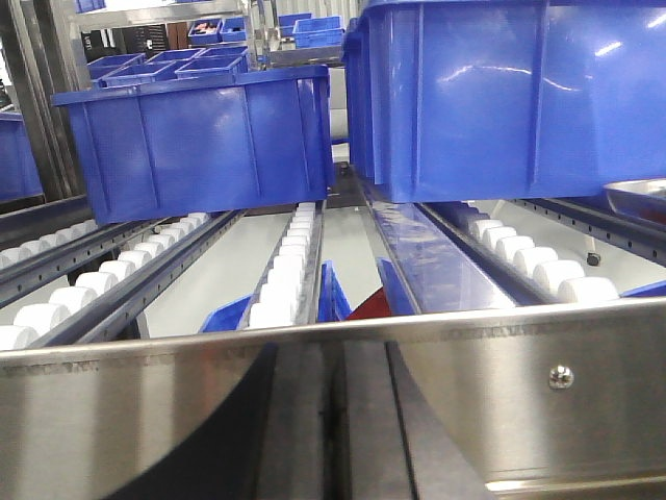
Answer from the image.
- How far is point column 56, row 116 from where the picture was taken? Roughly is fine. Spell it out.
- eight hundred six millimetres
- From the viewpoint of this shot, is point column 377, row 95 under 1100 millimetres away? Answer yes or no.
- yes
- What distance separates point column 254, row 439 from the camera? Roughly is fine. Spell it out.
- seventy-six millimetres
- How much distance separates the camera from point column 144, row 456? Roughly is fine. Spell it out.
- one hundred eighty-six millimetres
- Between point column 56, row 116 and point column 347, row 461, what's the distance? Roughly is fine. Spell it out.
- eight hundred sixty-four millimetres
- How far away does point column 336, row 439 sit from the point where this was shot? Roughly is fine. Spell it out.
- eighty-one millimetres
